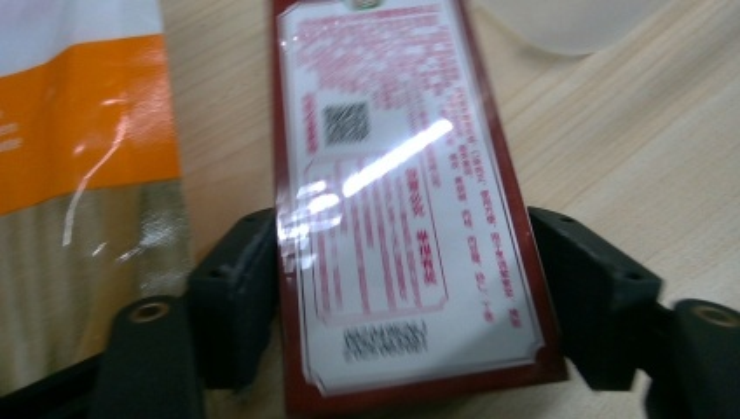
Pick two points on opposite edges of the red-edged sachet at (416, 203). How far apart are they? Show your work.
True size: about 5.4 cm
Edges: (278, 210), (521, 198)
Apparent size = sqrt((521 - 278)^2 + (210 - 198)^2) = 243 px
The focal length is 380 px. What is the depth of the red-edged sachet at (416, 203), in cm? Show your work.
Depth = focal length * true size / apparent size = 380 * 5.4 / 243 = 8.4 cm
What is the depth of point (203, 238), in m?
0.114
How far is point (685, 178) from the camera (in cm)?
11.5
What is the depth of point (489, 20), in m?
0.135
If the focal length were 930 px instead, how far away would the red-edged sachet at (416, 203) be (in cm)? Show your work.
Depth = focal length * true size / apparent size = 930 * 5.4 / 243 = 20.7 cm
